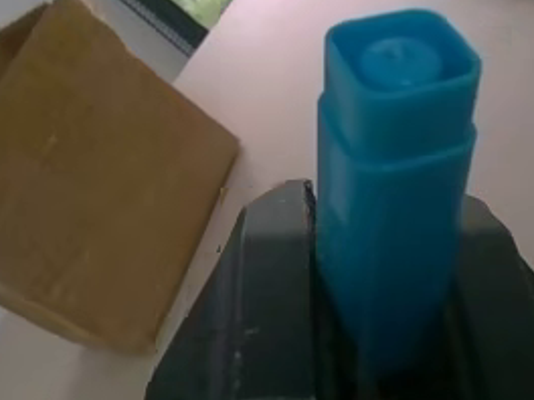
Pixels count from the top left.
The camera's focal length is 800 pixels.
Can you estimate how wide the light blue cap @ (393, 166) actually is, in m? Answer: Probably around 0.011 m.
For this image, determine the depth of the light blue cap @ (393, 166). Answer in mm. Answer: Somewhere near 59 mm.
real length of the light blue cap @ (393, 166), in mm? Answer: About 32 mm, I think.
